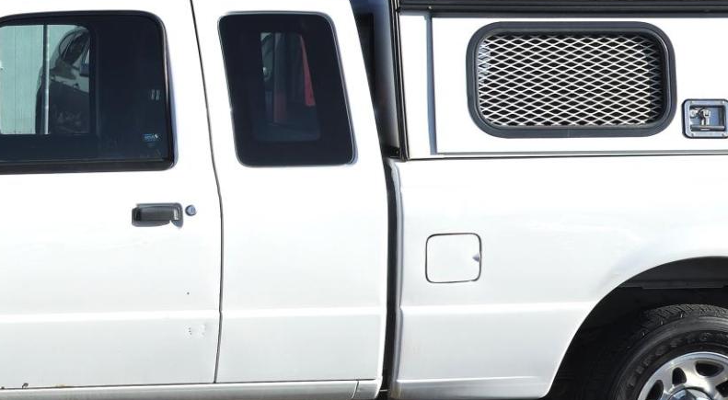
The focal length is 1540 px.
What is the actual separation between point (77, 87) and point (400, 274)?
4.29 ft

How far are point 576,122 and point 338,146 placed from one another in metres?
0.91

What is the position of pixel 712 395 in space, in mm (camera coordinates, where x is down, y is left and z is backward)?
(717, -1272, -5878)

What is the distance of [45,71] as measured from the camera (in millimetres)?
5392

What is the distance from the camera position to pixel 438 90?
5532mm

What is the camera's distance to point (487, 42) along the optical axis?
5626 millimetres

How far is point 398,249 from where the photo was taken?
5.45 meters

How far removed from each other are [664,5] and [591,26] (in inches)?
11.2

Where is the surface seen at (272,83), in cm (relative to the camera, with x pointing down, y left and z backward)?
(-41, 32, -540)

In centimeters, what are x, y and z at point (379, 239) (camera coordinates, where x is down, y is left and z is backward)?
(14, -5, -541)

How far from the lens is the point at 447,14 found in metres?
5.58

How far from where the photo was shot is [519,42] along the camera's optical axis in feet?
18.6

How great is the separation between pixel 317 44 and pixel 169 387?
1.32m

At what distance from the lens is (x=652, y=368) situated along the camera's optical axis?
227 inches

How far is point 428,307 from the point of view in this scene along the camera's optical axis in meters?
5.52

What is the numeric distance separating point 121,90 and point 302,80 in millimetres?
638

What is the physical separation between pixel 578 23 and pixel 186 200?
1.60 meters

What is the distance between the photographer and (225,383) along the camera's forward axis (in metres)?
5.40
